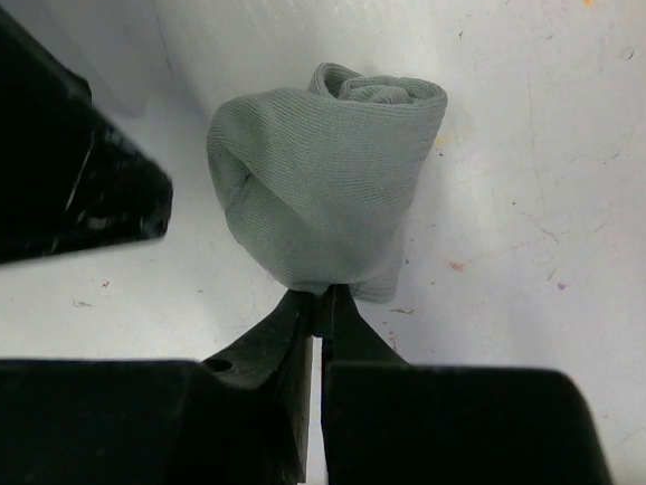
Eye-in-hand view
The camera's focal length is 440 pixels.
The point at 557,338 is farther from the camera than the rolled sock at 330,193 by 6.7 cm.
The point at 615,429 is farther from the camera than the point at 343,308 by 8.3 cm.
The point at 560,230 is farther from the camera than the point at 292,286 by 3.0 cm.
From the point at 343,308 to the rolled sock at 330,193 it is 2.9 cm.
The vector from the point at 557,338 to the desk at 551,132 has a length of 8.4 cm.
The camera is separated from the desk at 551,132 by 14.2 cm.
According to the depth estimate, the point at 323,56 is 13.5 cm from the camera.
